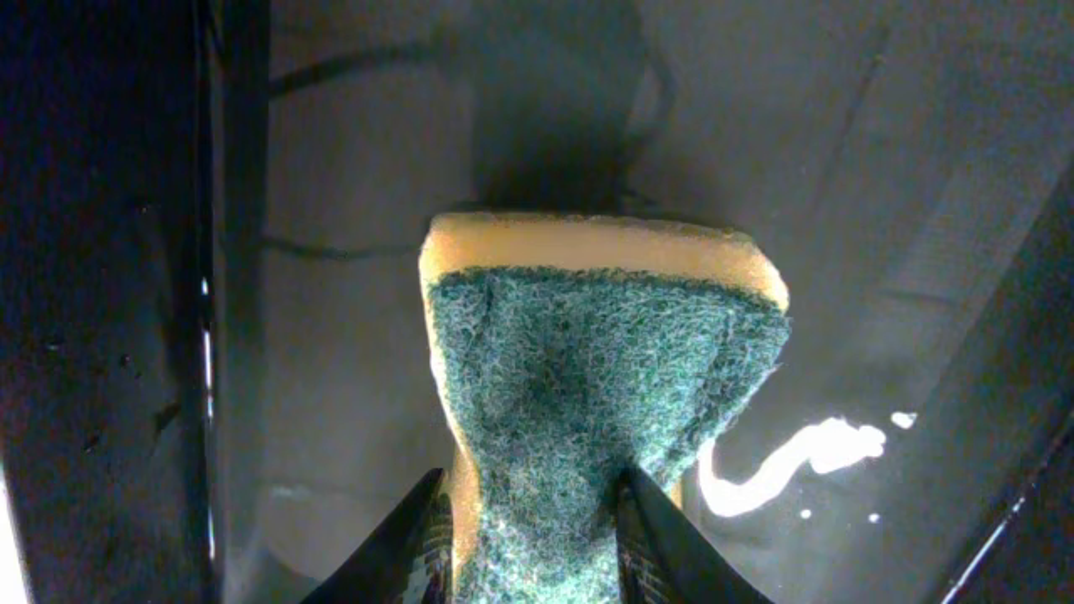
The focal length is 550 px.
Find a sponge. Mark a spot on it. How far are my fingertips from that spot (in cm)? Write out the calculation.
Where the fingertips would meet: at (533, 496), depth ≈ 9.5 cm
Sponge: at (606, 386), depth ≈ 8.3 cm
Forward = object depth − fingertip depth = 8.3 − 9.5 = -1.2 cm
Right of the fingertips ≈ 1.1 cm
Down from the fingertips ≈ -2.1 cm
Straight-line distance = √(forward² + right² + down²) = √((-1.2)² + 1.1² + (-2.1)²) = 2.7 cm
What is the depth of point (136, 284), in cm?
8.6
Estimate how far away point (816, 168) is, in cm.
9.4
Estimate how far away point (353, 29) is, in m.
0.086
